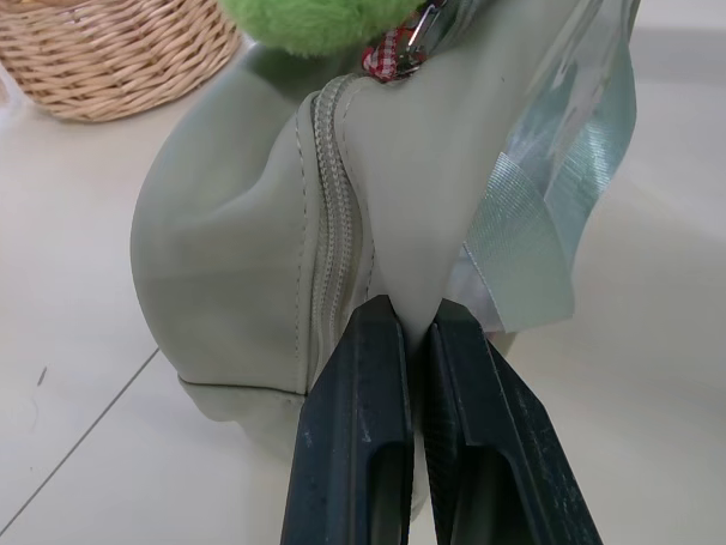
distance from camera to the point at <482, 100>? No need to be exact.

0.09 m

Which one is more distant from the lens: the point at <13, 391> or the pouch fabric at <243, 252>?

the point at <13, 391>

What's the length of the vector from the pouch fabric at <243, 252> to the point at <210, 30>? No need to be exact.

0.34 m

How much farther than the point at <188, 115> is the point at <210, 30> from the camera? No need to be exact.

0.26 m

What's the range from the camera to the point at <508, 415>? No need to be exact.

0.06 m

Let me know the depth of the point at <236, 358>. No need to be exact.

0.12 m

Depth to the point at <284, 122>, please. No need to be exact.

0.11 m

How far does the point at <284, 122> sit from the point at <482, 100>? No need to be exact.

0.04 m

